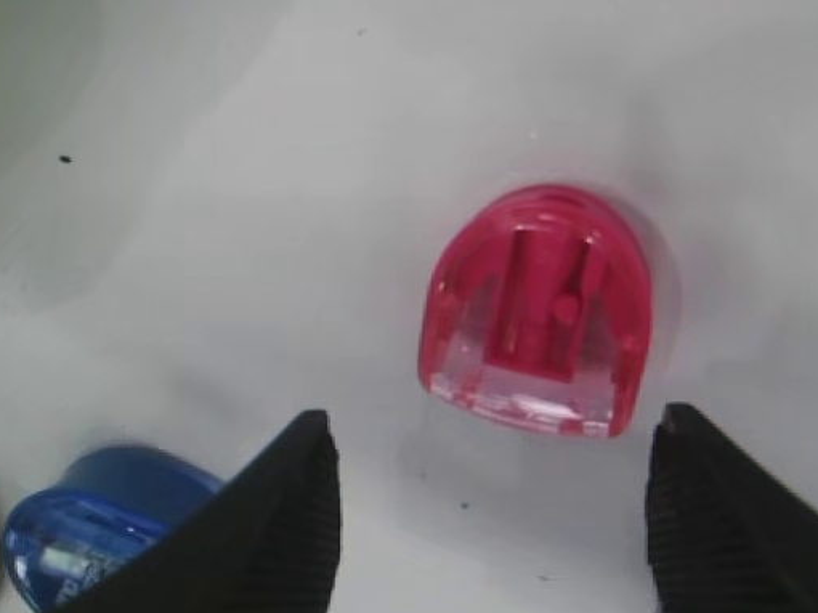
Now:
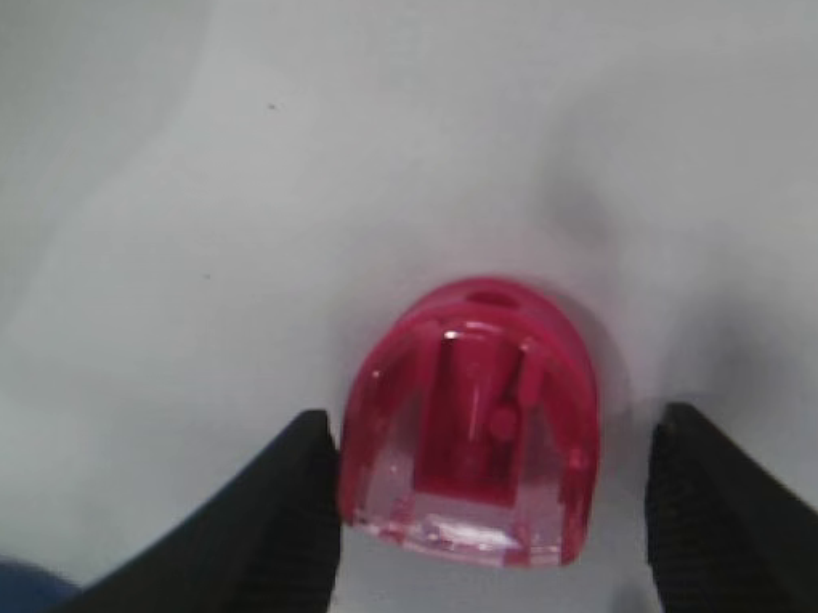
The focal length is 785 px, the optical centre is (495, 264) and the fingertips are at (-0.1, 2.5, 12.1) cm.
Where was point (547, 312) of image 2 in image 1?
[610, 213]
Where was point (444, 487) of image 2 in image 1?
[511, 362]
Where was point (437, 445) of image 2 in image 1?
[506, 325]
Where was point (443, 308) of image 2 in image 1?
[518, 204]
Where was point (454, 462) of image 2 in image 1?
[521, 341]
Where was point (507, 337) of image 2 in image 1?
[574, 231]
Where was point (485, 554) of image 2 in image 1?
[544, 422]
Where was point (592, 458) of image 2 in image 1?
[643, 344]
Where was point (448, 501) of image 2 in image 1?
[514, 375]
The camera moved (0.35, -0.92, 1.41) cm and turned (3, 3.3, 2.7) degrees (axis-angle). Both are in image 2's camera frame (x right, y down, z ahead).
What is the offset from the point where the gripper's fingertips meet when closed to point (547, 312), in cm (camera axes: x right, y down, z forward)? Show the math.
Same point in image 1: (610, 213)
Lens distortion: small
Corrected for the turn = (610, 213) rotated by (-3, -3.3, -2.7) degrees = (562, 250)
Disparity in y = 250 - 312 = -62 px
Pixels from centre = 250 - 264 = -14 px
Depth = (focal length * move down - pixels from centre * move ahead) / disparity = (785 * (-0.92) - (-14) * 1.41) / (-62) = (-722.2 - (-19.74)) / (-62) = -702.46 / (-62) = 11.3 cm
Right of the camera = (x - centre x) * depth / focal length = (547 - 495) * 11.3 / 785 = 0.7 cm
Down from the camera = (y - centre y) * depth / focal length = (312 - 264) * 11.3 / 785 = 0.7 cm
Offset = (right, down, depth) - fingertips = (0.7, 0.7, 11.3) - (-0.1, 2.5, 12.1) = (0.8, -1.8, -0.8) cm
Between the fingers? no
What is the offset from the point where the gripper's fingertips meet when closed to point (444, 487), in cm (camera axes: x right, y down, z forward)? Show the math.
Same point in image 1: (511, 362)
Lens distortion: small
Corrected for the turn = (511, 362) rotated by (-3, -3.3, -2.7) degrees = (471, 404)
Disparity in y = 404 - 487 = -83 px
Pixels from centre = 404 - 264 = 140 px
Depth = (focal length * move down - pixels from centre * move ahead) / disparity = (785 * (-0.92) - 140 * 1.41) / (-83) = (-722.2 - 197.4) / (-83) = -919.6 / (-83) = 11.1 cm
Right of the camera = (x - centre x) * depth / focal length = (444 - 495) * 11.1 / 785 = -0.7 cm
Down from the camera = (y - centre y) * depth / focal length = (487 - 264) * 11.1 / 785 = 3.2 cm
Offset = (right, down, depth) - fingertips = (-0.7, 3.2, 11.1) - (-0.1, 2.5, 12.1) = (-0.6, 0.7, -1.0) cm
Between the fingers? yes
